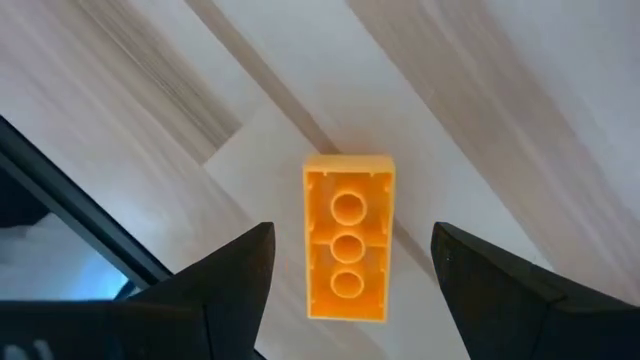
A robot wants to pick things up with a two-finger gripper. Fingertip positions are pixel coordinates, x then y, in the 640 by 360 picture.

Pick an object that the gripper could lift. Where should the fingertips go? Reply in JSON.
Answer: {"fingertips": [[285, 223], [413, 227]]}

